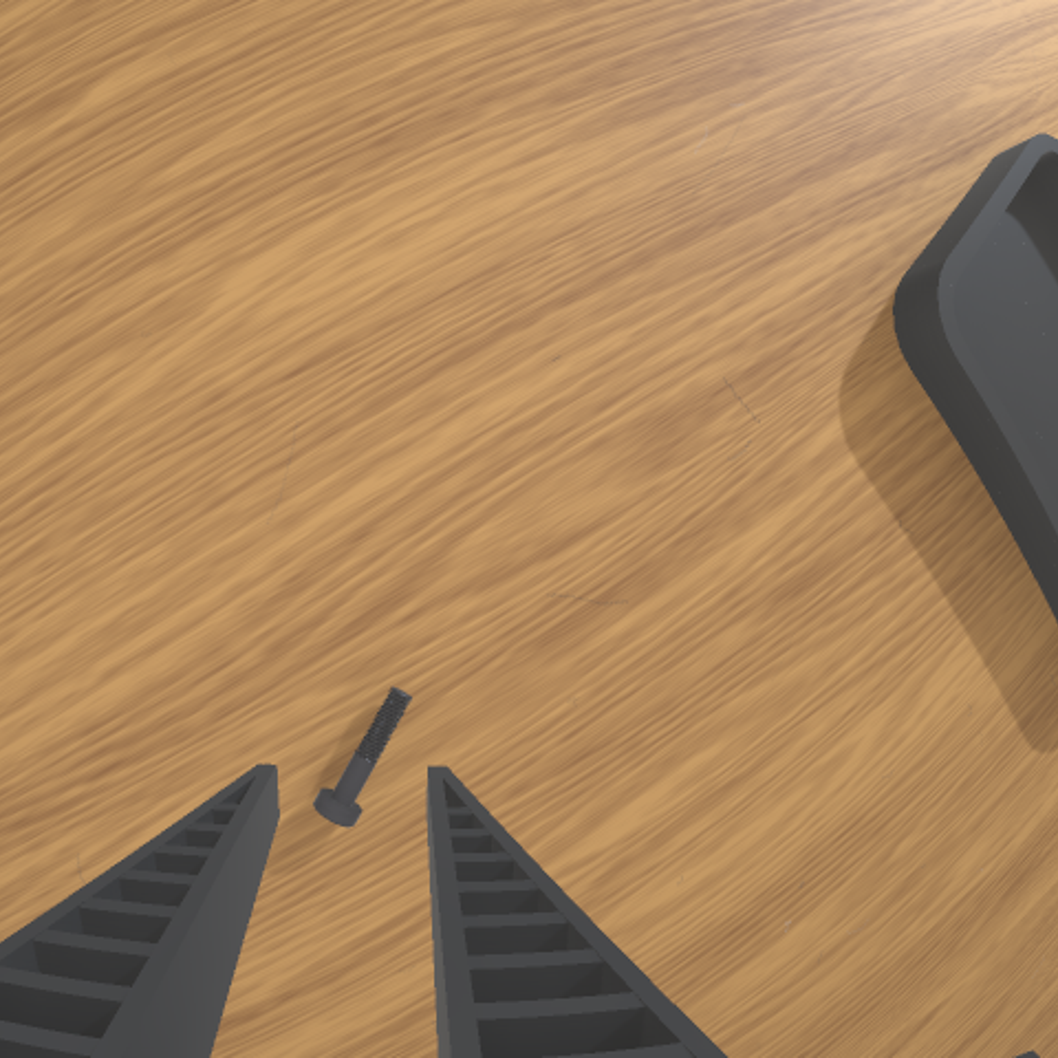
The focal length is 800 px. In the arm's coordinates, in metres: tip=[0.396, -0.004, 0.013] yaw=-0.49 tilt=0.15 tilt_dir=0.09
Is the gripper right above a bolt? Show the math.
Bolt: pixel (362, 763)
Going straight down, the gripper lands at: (340, 725)
Error right in the picture ≈ 0.005 m
Error up in the picture ≈ -0.007 m
Picture right, in the arm's axes = (cos(yaw), sin(yaw)) = (cos(-0.49), sin(-0.49)) = (0.882, -0.471)
Picture up, in the arm's axes = (-sin(yaw), cos(yaw)) = (0.471, 0.882)
Move = error right × picture right + error up × picture up = 0.005 × (0.882, -0.471) + (-0.007) × (0.471, 0.882) = (0.001, -0.009) m
Target = tip + move = (0.396, -0.004) + (0.001, -0.009) = (0.397, -0.013) m
Distance to move = √(0.001² + (-0.009)²) = 0.009 m
Lined up (within 0.02 m)? 0.009 < 0.02, so yes
